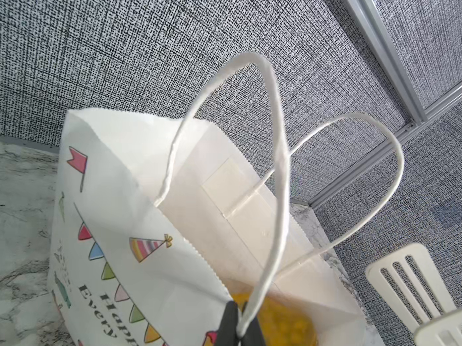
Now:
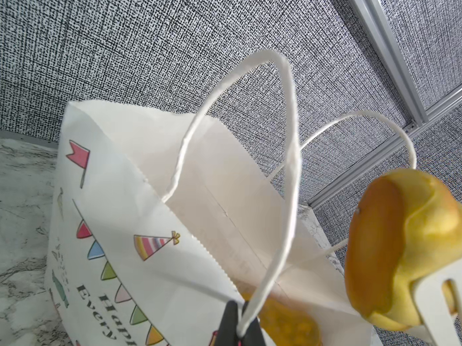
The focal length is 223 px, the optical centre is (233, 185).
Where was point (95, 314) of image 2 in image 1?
[96, 312]
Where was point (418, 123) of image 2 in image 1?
[417, 122]
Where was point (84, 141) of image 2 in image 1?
[82, 147]
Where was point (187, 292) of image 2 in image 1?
[181, 291]
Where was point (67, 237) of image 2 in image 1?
[69, 240]
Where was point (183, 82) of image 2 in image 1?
[182, 86]
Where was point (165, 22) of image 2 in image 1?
[163, 27]
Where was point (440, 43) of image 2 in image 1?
[437, 43]
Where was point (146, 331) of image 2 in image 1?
[144, 329]
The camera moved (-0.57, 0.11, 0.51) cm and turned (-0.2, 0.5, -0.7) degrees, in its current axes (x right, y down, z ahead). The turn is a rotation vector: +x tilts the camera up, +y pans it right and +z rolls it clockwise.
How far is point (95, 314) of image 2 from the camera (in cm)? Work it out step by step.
Match in image 1: (96, 312)
Lens distortion: small, but non-square pixels can throw off triangulation
Depth ~ 16.0 cm
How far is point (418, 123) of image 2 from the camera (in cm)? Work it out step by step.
Match in image 1: (417, 122)
Lens distortion: small
With the camera's turn undone = (417, 122) rotated by (0.2, -0.5, 0.7) degrees = (415, 124)
Parallax in x = 415 - 418 = -3 px, too small to triangulate
Depth ~ 70.8 cm
